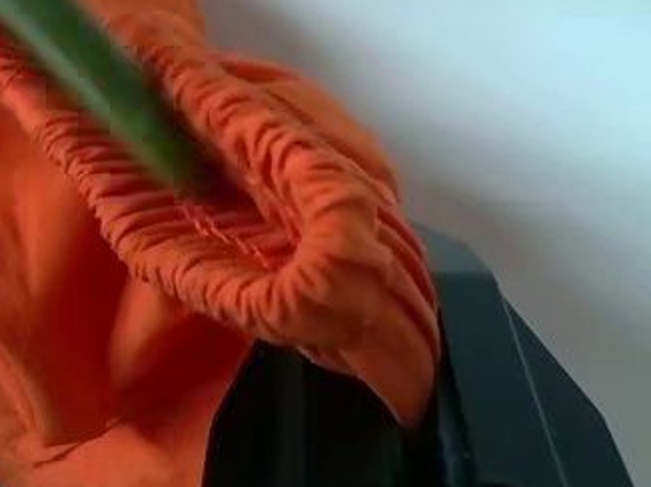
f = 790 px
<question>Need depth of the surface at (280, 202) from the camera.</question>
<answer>It's about 6.2 cm away.</answer>
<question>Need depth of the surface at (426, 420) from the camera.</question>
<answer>It's about 6.5 cm away.</answer>
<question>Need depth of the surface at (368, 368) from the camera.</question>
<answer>It's about 6.2 cm away.</answer>
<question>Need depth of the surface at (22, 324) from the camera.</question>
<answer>It's about 9.1 cm away.</answer>
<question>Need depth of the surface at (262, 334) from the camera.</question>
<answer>It's about 6.1 cm away.</answer>
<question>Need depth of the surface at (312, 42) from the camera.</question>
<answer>It's about 19.3 cm away.</answer>
